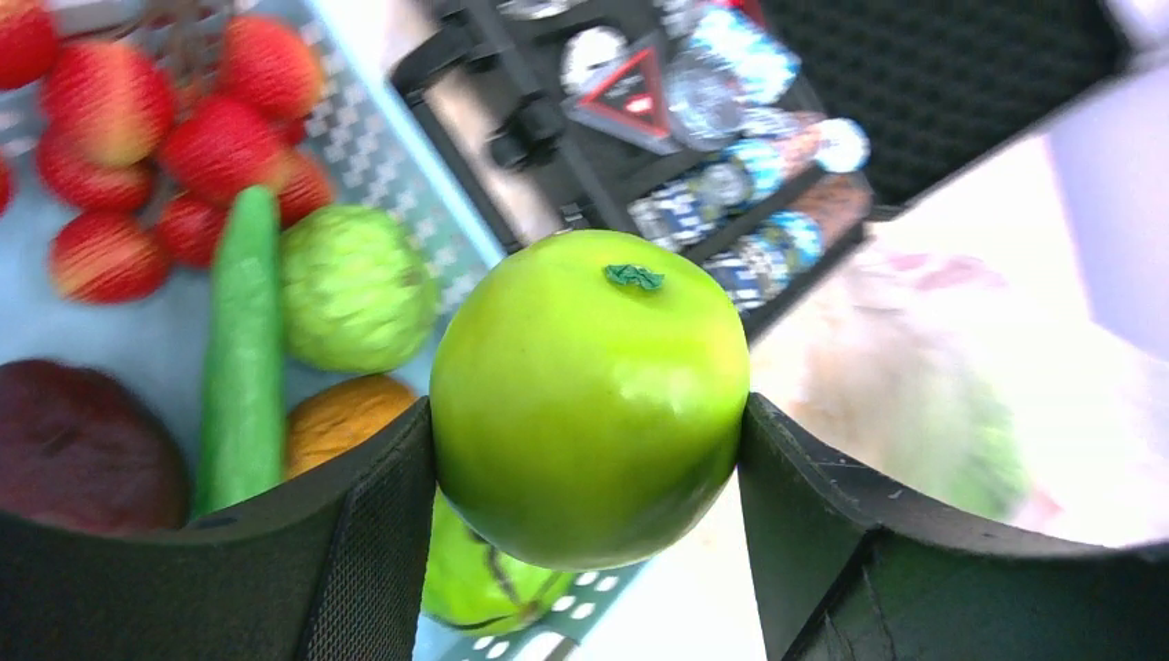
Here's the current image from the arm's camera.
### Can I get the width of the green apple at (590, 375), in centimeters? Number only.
6.5

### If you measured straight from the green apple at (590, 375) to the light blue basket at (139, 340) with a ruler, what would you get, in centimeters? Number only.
23.0

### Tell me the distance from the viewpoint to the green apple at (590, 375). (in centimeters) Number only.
10.9

